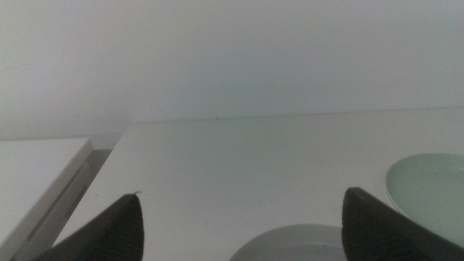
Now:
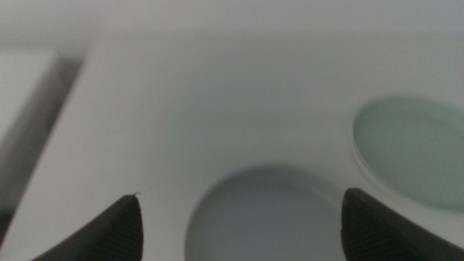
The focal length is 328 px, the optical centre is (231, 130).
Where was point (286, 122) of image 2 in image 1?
[315, 186]
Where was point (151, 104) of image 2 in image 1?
[177, 177]
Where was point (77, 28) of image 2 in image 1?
[111, 120]
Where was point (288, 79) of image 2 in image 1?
[311, 149]
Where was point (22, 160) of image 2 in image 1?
[45, 238]
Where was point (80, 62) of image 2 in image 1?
[110, 150]
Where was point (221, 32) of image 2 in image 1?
[242, 115]
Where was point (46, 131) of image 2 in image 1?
[71, 212]
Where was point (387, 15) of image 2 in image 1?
[399, 89]
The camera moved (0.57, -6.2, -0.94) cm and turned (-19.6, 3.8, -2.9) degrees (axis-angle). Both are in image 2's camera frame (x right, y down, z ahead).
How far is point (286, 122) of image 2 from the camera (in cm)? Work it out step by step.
Match in image 1: (315, 186)
Lens distortion: small
Corrected for the turn = (315, 186) rotated by (19.6, -3.8, 2.9) degrees = (292, 76)
Shift in y = 76 - 122 = -46 px
Pixels from centre = 76 - 130 = -54 px
Depth = (focal length × move down - pixels from centre × move ahead) / shift = (328 × (-6.2) - (-54) × (-0.94)) / (-46) = (-2033.6 - 50.76) / (-46) = -2084.36 / (-46) = 45.3 cm
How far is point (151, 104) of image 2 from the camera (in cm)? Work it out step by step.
Match in image 1: (177, 177)
Lens distortion: small
Corrected for the turn = (177, 177) rotated by (19.6, -3.8, 2.9) degrees = (154, 60)
Shift in y = 60 - 104 = -44 px
Pixels from centre = 60 - 130 = -70 px
Depth = (focal length × move down - pixels from centre × move ahead) / shift = (328 × (-6.2) - (-70) × (-0.94)) / (-44) = (-2033.6 - 65.8) / (-44) = -2099.4 / (-44) = 47.7 cm
